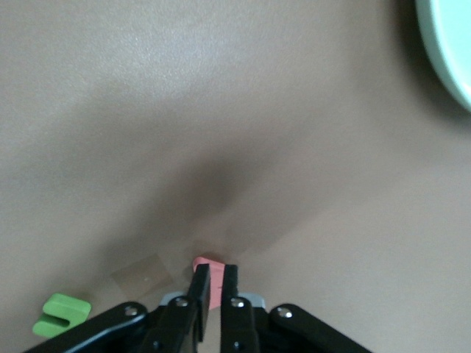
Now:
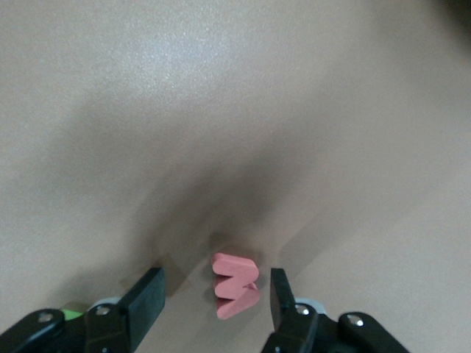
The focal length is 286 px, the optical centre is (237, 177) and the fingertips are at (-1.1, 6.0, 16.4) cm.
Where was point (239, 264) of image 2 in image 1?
[216, 268]
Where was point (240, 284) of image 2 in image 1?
[216, 286]
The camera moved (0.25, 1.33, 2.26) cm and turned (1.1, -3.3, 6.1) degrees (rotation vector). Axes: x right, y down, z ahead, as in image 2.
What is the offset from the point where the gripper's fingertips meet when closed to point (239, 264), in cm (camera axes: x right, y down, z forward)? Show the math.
Same point in image 1: (216, 268)
Lens distortion: small
Without the rotation = (216, 268) rotated by (-1.1, 3.3, -6.1) degrees = (243, 275)
Parallax in y = 275 - 264 = 11 px
Pixels from centre = 275 - 177 = 98 px
Depth = (focal length * move down - pixels from centre * move ahead) / parallax = (286 * 1.33 - 98 * 2.26) / 11 = (380.38 - 221.48) / 11 = 158.9 / 11 = 14.4 cm
Right of the camera = (x - centre x) * depth / focal length = (239 - 237) * 14.4 / 286 = 0.1 cm
Down from the camera = (y - centre y) * depth / focal length = (264 - 177) * 14.4 / 286 = 4.4 cm
Offset = (right, down, depth) - fingertips = (0.1, 4.4, 14.4) - (-1.1, 6.0, 16.4) = (1.2, -1.6, -2.0) cm
If I closed now, would that point be between the fingertips? maybe
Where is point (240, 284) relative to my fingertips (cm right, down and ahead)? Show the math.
Same point in image 1: (216, 286)
Lens distortion: small
Without the rotation = (216, 286) rotated by (-1.1, 3.3, -6.1) degrees = (244, 293)
Parallax in y = 293 - 284 = 9 px, too small to triangulate
Depth by eye ≈ 14.9 cm
Right of the camera = (x - centre x) * depth / focal length = (240 - 237) * 14.9 / 286 = 0.2 cm
Down from the camera = (y - centre y) * depth / focal length = (284 - 177) * 14.9 / 286 = 5.6 cm
Offset = (right, down, depth) - fingertips = (0.2, 5.6, 14.9) - (-1.1, 6.0, 16.4) = (1.3, -0.4, -1.5) cm
If I closed now, would that point be between the fingertips? yes
